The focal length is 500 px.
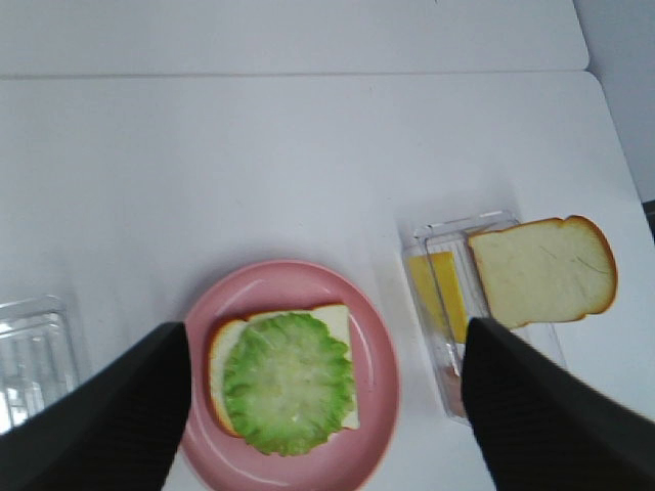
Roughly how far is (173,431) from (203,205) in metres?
0.37

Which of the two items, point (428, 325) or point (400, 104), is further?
point (400, 104)

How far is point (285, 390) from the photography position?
42.6 cm

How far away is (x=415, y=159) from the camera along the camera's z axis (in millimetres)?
577

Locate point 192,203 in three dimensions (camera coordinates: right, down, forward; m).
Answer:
(-0.120, -0.018, 0.456)

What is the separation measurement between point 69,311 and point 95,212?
82 mm

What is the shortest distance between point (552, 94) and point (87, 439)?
752mm

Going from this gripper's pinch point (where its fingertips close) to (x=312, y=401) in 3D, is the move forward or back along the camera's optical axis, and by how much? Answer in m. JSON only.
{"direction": "forward", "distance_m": 0.313}

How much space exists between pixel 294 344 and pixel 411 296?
15.6 cm

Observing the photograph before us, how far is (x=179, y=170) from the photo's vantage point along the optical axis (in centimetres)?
45.7

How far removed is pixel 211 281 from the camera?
1.474 ft

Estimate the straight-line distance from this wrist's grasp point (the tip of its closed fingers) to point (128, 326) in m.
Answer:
0.34

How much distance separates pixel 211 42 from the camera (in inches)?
19.53

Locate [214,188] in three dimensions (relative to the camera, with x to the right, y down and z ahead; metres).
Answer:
(-0.103, -0.032, 0.467)

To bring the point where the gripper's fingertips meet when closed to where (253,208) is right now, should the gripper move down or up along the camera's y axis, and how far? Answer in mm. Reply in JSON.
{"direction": "up", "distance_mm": 46}

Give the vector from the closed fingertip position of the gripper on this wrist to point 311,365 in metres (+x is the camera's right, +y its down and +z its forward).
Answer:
(-0.012, 0.092, 0.319)

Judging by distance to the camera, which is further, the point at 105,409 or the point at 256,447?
the point at 256,447

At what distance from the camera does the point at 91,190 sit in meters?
0.42

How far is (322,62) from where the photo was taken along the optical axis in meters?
0.55

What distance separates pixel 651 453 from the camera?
0.219 feet

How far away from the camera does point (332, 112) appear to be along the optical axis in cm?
54.1

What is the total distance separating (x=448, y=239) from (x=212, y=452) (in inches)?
12.81

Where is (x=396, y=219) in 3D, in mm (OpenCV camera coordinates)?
(77, -4, 549)

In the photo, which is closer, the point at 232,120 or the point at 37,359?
the point at 37,359

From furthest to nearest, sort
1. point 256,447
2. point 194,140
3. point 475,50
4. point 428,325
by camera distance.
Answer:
1. point 475,50
2. point 428,325
3. point 194,140
4. point 256,447

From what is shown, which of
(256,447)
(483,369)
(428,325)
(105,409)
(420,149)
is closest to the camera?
(105,409)

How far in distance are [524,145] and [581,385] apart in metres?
0.62
